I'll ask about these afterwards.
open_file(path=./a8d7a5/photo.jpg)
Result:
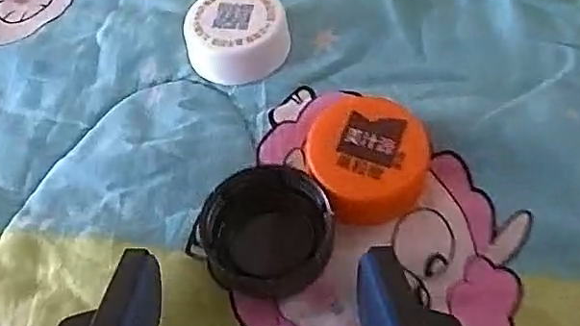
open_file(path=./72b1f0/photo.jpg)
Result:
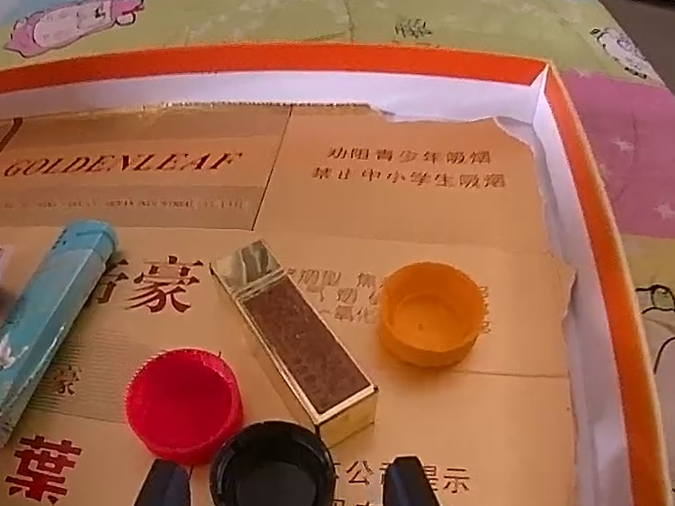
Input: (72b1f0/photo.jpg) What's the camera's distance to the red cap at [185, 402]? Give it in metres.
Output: 0.15
